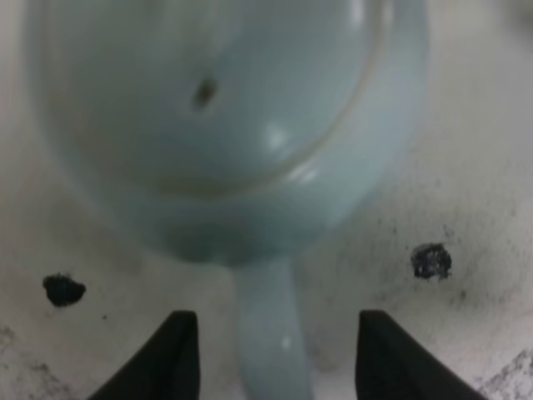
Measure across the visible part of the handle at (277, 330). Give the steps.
Real span ≈ 1.8 cm
Edge pixels: (238, 336), (301, 328)
Span in pixels = √((301 − 238)² + (336 − 328)²) = 64 px
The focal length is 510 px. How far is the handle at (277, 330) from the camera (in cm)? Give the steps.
Distance = focal length × real span / span in pixels = 510 × 1.8 / 64 = 14.3 cm
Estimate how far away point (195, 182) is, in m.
0.145
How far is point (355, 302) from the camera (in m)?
0.143
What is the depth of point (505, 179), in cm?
14.2
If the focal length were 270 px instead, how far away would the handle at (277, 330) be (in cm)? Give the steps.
Distance = focal length × real span / span in pixels = 270 × 1.8 / 64 = 7.6 cm
